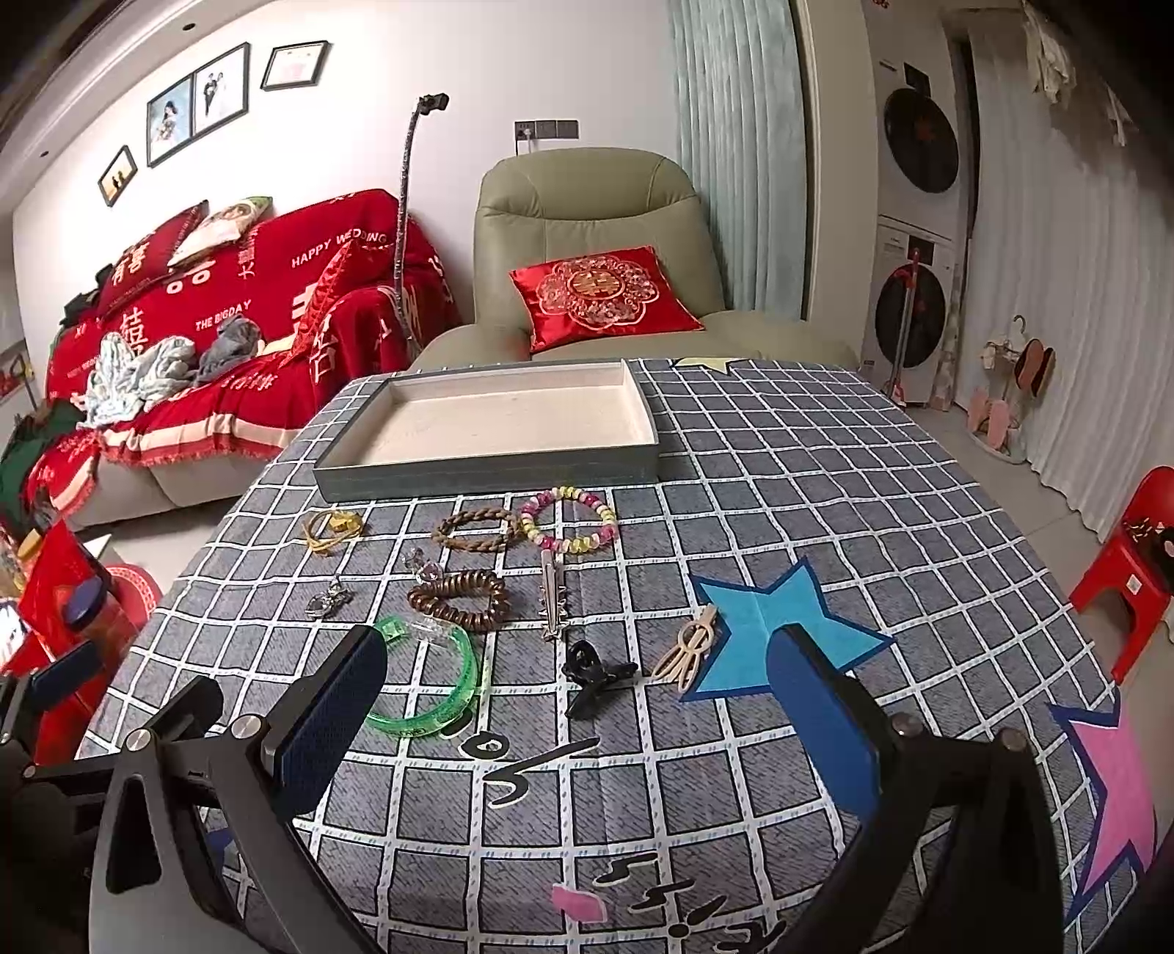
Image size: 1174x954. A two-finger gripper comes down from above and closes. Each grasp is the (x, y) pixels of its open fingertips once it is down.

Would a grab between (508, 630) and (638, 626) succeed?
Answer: No

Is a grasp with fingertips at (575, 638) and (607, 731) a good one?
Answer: Yes

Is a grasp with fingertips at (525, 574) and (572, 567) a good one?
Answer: Yes

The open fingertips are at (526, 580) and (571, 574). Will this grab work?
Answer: Yes

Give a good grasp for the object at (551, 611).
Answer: [[521, 583], [577, 573]]

